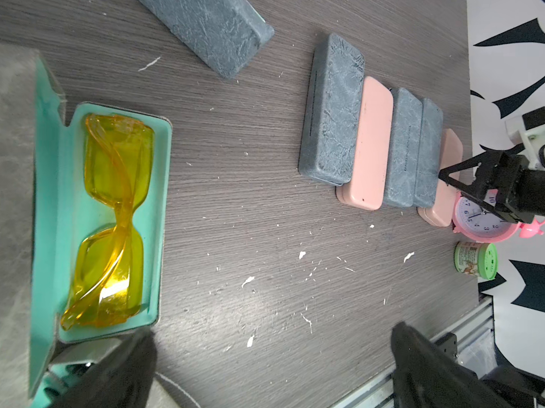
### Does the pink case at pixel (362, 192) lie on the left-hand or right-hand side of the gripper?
right

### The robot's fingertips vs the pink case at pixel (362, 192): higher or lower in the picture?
lower

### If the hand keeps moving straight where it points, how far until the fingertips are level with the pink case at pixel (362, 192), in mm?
230 mm

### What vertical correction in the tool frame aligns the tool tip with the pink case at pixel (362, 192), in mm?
49 mm down

